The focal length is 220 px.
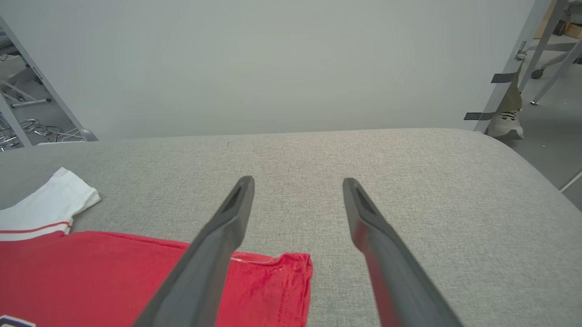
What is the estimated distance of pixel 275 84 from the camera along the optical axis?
1.768 ft

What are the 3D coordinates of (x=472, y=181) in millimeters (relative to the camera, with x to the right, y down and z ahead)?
(227, 25, 274)

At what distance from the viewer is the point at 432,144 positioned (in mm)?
344

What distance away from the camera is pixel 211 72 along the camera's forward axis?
539 mm

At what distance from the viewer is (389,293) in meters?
0.06

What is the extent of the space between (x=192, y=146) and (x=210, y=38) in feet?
0.87

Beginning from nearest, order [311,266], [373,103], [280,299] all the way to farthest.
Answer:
[280,299], [311,266], [373,103]

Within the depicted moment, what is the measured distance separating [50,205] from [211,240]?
36.6cm

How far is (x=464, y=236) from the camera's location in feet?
0.71

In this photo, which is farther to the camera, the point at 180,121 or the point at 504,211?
the point at 180,121

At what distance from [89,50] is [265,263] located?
698 millimetres

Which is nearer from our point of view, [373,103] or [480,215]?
[480,215]

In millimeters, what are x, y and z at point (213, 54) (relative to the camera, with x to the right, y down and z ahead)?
(-176, -246, 509)

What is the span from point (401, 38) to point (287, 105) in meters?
0.28

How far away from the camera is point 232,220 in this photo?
8.0 cm

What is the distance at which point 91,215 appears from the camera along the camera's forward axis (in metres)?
0.27

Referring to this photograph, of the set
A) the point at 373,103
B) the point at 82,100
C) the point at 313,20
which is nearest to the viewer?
the point at 313,20

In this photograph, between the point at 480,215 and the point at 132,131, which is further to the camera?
the point at 132,131

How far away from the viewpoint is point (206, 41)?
19.35 inches

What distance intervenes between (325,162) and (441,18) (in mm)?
369

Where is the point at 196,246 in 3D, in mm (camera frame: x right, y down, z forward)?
(-29, 26, 69)

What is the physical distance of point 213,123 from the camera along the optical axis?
2.110 ft

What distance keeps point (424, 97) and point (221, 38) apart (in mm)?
479
